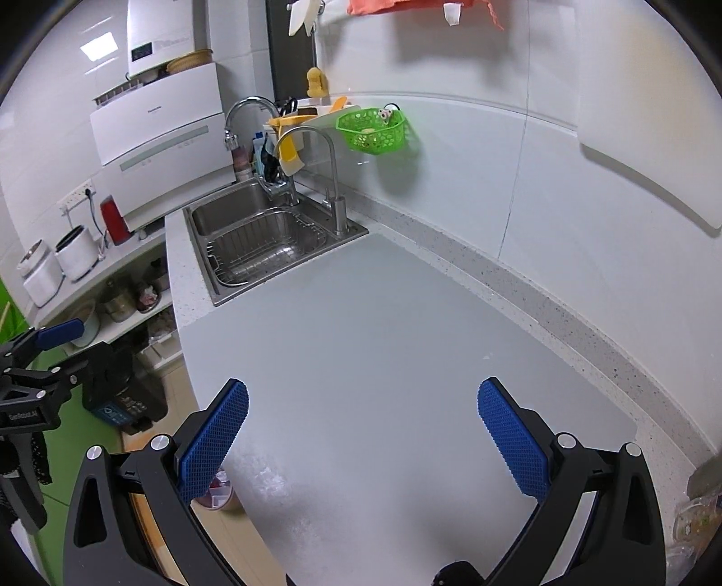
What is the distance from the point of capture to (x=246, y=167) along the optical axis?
1074 millimetres

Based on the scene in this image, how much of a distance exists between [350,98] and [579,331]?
0.695 m

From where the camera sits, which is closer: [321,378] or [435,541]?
[435,541]

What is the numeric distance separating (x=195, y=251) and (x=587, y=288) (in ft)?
2.946

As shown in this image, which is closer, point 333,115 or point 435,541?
point 435,541

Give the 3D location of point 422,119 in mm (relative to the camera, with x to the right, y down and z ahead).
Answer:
(110, -355, 432)

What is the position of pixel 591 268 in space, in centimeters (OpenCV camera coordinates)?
(34.0, -5.8, 31.0)

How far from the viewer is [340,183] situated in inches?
30.03

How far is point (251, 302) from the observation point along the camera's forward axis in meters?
0.506

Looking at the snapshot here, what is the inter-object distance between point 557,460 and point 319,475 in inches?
11.79

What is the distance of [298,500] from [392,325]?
30.1 cm

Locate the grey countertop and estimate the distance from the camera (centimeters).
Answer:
[384, 361], 40.4 centimeters

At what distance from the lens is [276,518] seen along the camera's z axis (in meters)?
0.245

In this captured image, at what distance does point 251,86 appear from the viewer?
0.905 m

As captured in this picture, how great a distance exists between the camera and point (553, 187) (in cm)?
30.7

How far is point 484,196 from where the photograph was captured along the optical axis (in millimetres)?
421

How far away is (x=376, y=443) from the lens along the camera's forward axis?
12.45 inches
